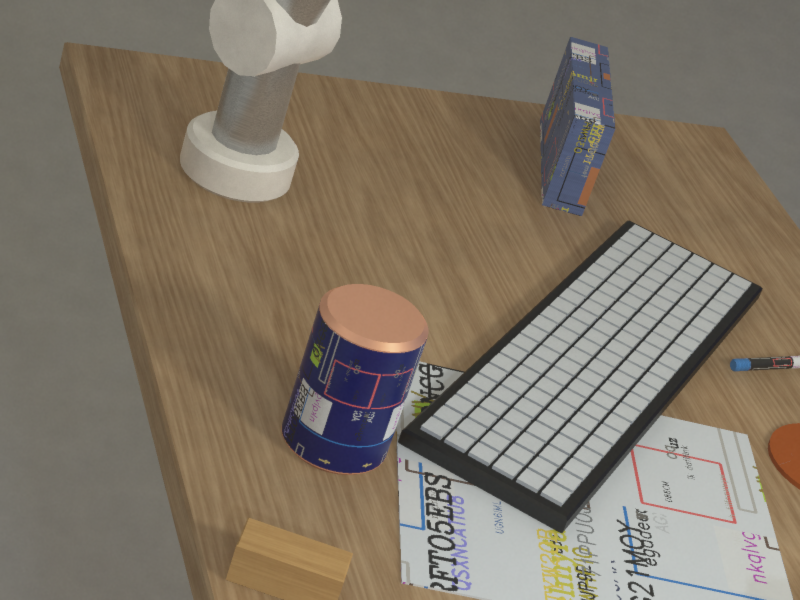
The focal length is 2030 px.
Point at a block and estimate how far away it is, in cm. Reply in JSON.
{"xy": [287, 564], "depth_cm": 122.0}
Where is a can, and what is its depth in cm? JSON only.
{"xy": [354, 379], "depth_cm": 131.0}
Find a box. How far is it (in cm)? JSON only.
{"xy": [576, 126], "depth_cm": 171.5}
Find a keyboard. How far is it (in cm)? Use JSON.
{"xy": [583, 375], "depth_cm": 150.9}
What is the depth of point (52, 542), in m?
2.26
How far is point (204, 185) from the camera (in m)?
1.61
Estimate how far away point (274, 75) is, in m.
1.58
